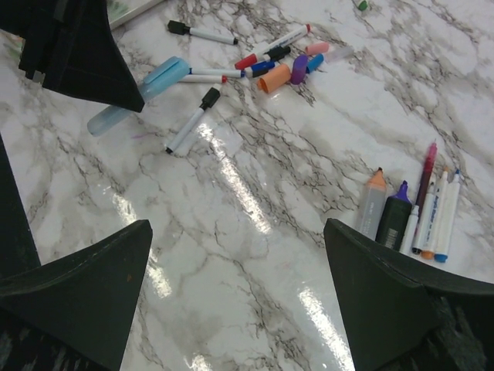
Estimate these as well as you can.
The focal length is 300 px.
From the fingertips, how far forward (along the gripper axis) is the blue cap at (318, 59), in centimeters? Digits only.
31.0

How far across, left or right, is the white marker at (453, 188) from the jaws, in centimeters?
right by 23.9

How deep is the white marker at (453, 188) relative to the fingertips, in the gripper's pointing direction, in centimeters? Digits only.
13.4

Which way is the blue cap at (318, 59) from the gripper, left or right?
right

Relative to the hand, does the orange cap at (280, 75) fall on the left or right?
right

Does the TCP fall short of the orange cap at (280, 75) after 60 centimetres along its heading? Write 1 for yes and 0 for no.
0

